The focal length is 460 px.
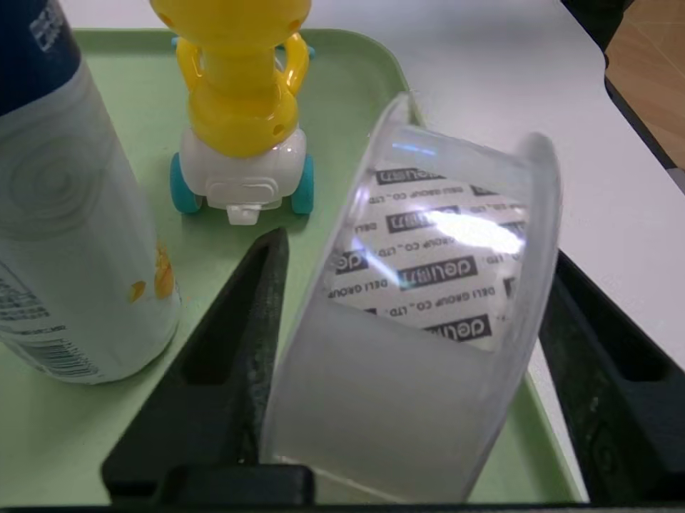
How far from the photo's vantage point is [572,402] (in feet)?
0.304

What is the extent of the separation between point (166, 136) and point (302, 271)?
103 millimetres

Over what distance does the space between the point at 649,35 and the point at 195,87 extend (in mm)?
2277

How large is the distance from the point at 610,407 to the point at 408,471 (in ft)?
0.124

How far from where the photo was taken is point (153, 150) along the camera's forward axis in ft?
0.732

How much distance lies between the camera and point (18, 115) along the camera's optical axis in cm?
8.0

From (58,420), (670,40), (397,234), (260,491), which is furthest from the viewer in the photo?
(670,40)

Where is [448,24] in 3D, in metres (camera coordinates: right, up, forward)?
(0.075, 0.163, 0.319)

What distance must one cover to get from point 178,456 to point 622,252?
0.216 meters

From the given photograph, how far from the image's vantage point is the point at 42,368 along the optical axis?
13.9 centimetres

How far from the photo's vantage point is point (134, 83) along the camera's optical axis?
0.252 m

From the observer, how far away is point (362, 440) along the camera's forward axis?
0.081m

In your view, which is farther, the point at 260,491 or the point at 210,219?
the point at 210,219

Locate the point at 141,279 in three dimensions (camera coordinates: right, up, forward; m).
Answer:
(-0.056, -0.006, 0.131)

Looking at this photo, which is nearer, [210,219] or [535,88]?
[210,219]

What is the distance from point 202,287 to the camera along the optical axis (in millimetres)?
182

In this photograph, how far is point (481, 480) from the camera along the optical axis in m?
0.148

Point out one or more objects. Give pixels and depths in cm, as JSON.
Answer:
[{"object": "bottle", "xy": [20, 199], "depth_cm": 8.8}, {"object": "tape roll", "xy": [413, 298], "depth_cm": 8.0}]
